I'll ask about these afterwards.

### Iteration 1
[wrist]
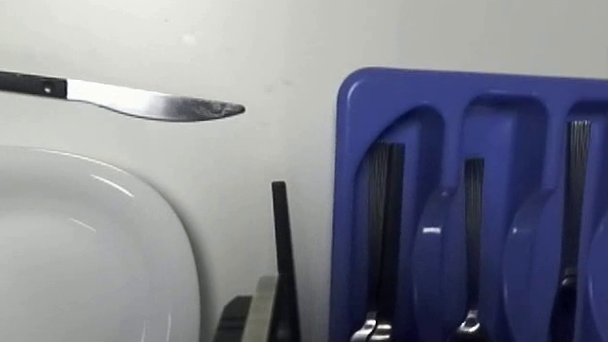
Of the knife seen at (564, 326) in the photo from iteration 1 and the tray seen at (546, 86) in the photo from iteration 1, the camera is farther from the knife.

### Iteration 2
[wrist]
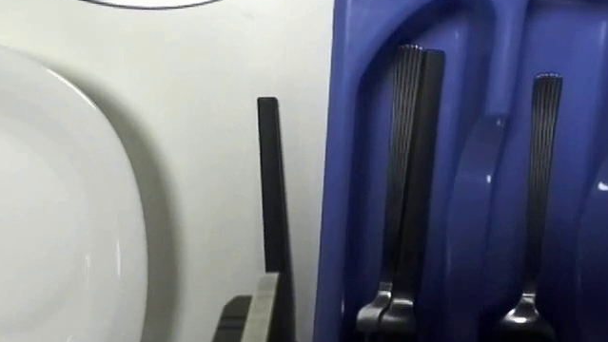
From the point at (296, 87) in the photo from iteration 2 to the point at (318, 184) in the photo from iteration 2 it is 5.0 centimeters.
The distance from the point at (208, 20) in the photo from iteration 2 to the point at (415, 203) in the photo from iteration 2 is 13.5 centimeters.
